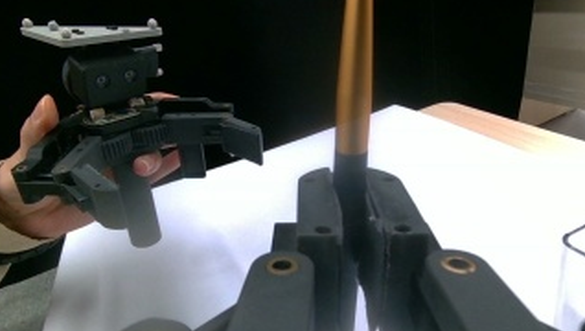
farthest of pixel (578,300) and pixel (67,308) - Pixel (67,308).
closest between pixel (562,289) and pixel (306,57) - Pixel (562,289).
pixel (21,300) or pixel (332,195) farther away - Pixel (21,300).
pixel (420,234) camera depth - 6.5 cm.
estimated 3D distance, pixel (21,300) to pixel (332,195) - 195.7 cm.
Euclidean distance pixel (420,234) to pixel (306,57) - 114.2 cm.
